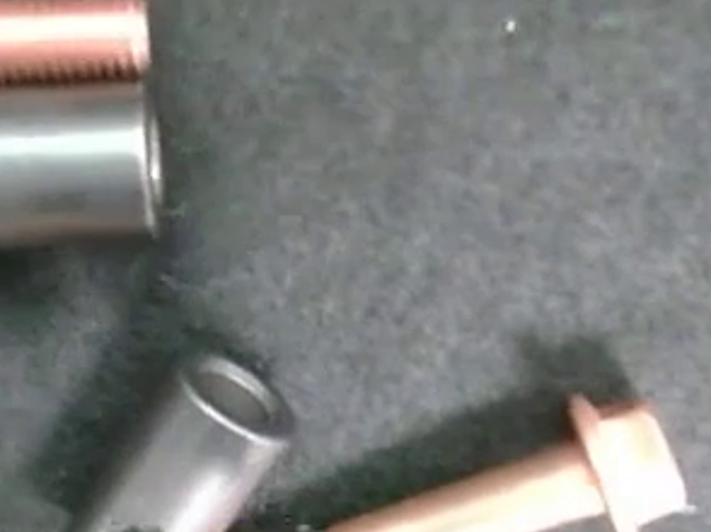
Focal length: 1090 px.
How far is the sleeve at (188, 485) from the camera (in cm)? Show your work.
True size ≈ 1.8 cm
Edge pixels: (124, 439), (236, 519)
Apparent size = √((236 − 124)² + (519 − 439)²) = 138 px
Depth = focal length × true size / apparent size = 1090 × 1.8 / 138 = 14.2 cm
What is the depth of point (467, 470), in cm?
15.2
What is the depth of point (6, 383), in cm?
14.5
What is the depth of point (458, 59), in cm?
12.6
